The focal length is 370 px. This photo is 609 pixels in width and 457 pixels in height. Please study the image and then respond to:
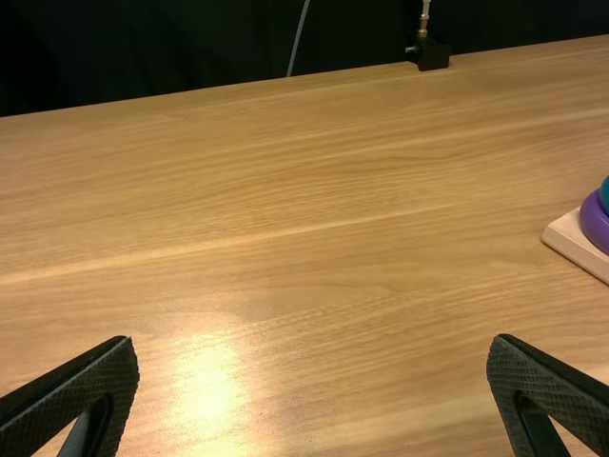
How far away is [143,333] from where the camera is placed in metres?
0.25

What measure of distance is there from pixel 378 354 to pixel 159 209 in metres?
0.24

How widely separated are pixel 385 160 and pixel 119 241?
0.26 m

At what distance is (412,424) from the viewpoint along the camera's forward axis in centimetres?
19.5

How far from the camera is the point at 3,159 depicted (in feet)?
1.47

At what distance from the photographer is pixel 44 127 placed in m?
0.51

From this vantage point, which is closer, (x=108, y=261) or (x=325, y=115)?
(x=108, y=261)

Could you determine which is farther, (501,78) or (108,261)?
(501,78)

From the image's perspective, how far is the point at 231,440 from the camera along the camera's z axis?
0.20 m

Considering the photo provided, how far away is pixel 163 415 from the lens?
208 millimetres

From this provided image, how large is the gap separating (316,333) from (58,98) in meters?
0.70

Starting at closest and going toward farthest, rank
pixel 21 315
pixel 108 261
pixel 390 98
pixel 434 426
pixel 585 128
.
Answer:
pixel 434 426 < pixel 21 315 < pixel 108 261 < pixel 585 128 < pixel 390 98

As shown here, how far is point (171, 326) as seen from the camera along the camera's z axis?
252 mm

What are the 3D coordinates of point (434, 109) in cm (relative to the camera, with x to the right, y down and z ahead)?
(15.7, -14.5, 45.9)

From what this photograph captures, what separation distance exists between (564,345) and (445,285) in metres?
0.08

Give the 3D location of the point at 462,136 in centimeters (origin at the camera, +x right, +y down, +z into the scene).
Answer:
(17.1, -9.9, 40.8)

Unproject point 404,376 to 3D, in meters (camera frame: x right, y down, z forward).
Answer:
(0.056, 0.087, 0.215)

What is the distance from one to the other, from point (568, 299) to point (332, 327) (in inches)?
6.21

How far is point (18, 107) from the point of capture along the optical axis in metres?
0.67

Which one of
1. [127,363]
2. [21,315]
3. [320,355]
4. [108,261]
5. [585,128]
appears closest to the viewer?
[127,363]

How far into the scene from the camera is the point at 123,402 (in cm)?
7.5

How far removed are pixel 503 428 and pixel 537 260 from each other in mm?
132

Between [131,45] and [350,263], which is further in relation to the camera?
[131,45]
